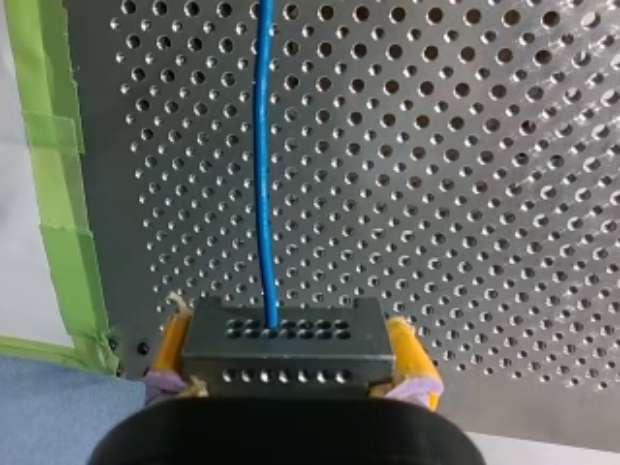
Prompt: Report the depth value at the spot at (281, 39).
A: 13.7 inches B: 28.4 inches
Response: A

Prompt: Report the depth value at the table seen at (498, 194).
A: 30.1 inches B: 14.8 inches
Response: B

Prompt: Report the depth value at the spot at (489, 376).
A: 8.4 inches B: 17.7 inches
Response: B

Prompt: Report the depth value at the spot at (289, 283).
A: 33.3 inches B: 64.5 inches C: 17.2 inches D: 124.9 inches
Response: C

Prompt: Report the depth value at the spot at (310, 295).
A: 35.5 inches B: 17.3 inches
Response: B

